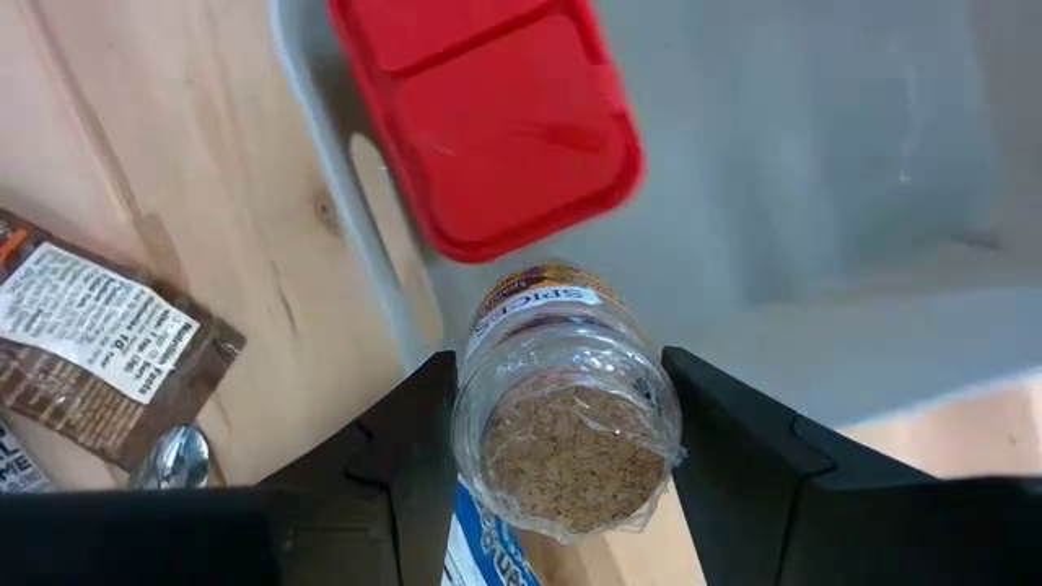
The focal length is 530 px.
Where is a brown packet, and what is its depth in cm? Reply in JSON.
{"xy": [109, 339], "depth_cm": 19.9}
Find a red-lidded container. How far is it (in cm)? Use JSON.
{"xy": [485, 75], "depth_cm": 10.1}
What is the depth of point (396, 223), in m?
0.194
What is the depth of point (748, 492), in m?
0.070
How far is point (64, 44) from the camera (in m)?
0.189
